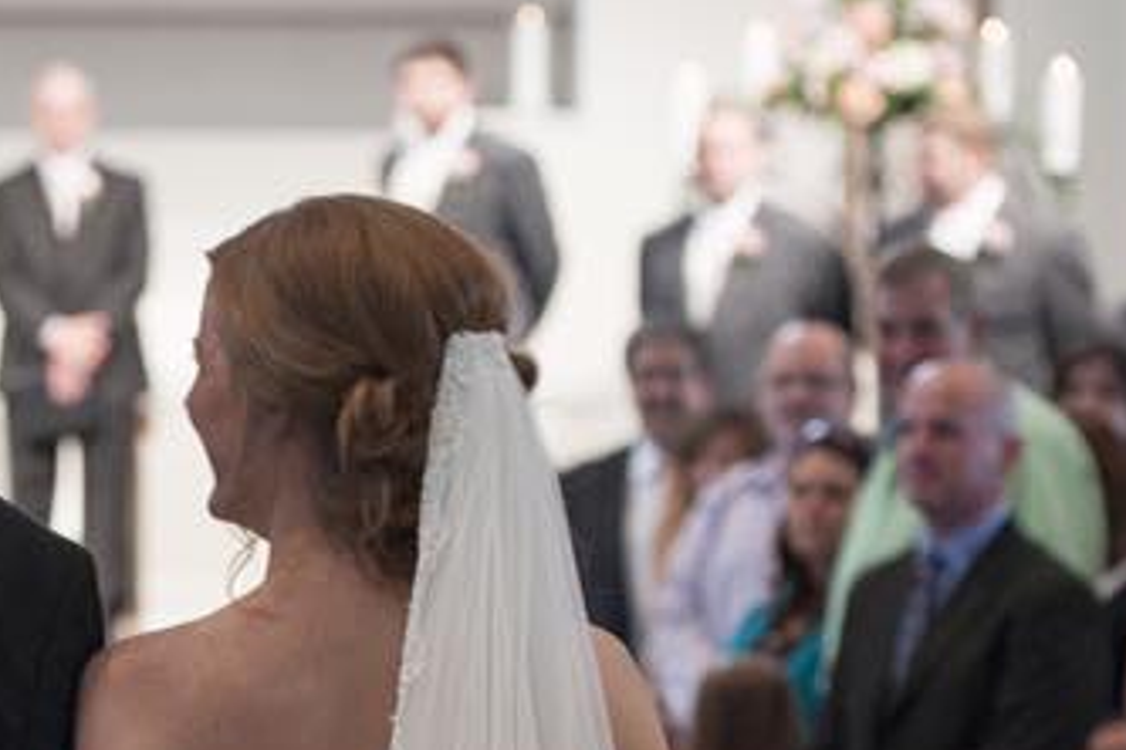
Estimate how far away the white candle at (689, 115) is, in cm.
1433.6
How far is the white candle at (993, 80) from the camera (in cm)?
1349.6
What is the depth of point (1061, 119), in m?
13.023
